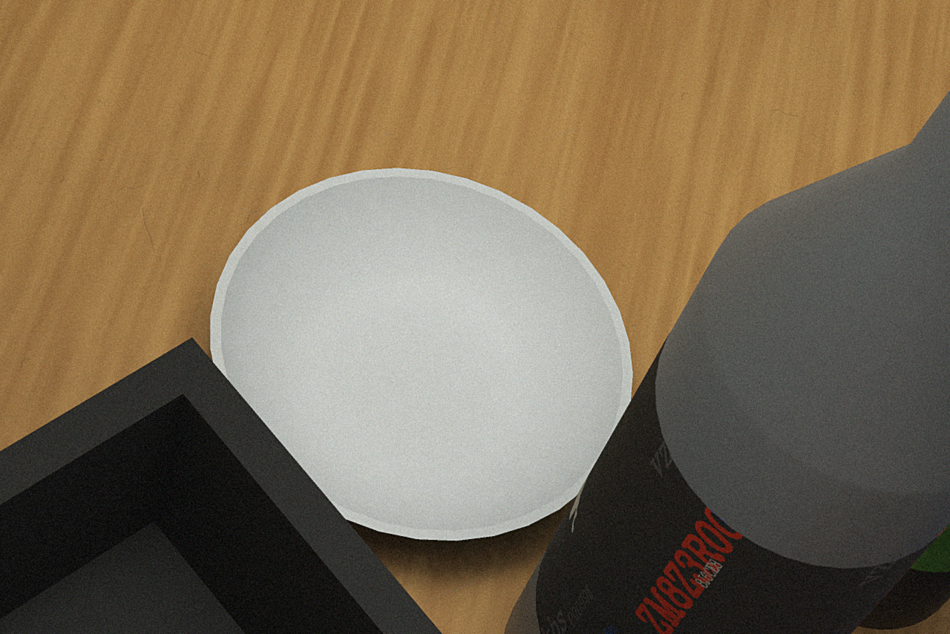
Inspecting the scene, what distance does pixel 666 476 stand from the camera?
1.637 feet

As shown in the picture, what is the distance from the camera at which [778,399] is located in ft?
1.496

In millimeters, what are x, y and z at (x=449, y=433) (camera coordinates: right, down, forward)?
(-7, 34, 655)

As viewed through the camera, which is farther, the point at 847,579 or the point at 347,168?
the point at 347,168

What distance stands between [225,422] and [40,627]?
8.6cm

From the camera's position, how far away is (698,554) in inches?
19.80

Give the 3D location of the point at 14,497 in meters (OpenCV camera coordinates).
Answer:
(-0.110, 0.043, 0.537)

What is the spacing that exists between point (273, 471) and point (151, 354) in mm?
109

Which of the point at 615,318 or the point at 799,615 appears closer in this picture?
the point at 799,615

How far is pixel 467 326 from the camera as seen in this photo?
0.676m

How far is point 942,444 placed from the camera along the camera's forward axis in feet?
1.488

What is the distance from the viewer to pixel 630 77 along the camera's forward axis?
747mm

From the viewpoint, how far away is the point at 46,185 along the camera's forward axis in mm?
674

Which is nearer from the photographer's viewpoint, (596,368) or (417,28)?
(596,368)

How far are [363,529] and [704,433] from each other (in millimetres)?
182

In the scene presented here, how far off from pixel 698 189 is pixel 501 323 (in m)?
0.093

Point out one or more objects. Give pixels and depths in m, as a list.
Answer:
- bowl (424,350): 0.668 m

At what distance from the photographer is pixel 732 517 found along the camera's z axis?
48.6cm
